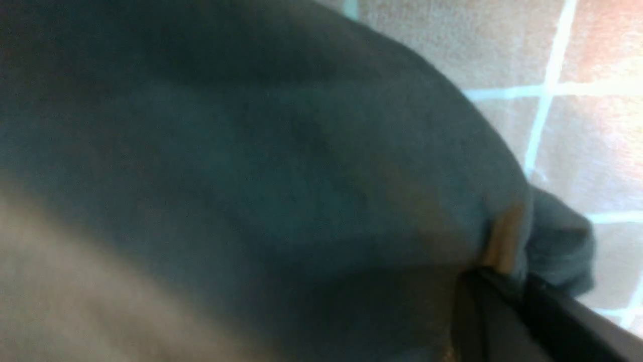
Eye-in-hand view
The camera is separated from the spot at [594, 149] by 11.1 cm.
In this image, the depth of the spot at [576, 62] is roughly 9.9 cm.
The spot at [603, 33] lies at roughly 9.6 cm from the camera.
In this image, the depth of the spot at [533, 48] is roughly 9.7 cm.
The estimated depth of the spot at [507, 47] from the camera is 9.7 cm.
